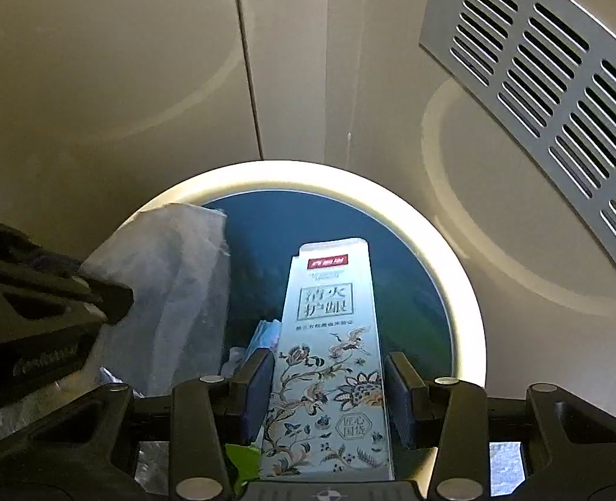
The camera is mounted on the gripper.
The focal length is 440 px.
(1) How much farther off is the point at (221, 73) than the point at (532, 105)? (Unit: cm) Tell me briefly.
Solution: Estimated 9.3 cm.
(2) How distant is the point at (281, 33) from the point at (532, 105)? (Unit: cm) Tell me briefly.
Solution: About 17.2 cm.
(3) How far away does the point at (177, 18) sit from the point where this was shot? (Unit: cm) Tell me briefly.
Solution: The depth is 21.5 cm.
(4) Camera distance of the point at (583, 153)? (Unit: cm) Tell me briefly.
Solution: Roughly 15.1 cm.
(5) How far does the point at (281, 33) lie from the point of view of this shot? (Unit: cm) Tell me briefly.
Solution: About 26.7 cm from the camera.
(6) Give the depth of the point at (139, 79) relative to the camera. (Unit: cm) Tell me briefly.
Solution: Somewhere near 22.7 cm.
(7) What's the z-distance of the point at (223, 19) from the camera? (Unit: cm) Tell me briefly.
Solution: Depth: 23.4 cm.
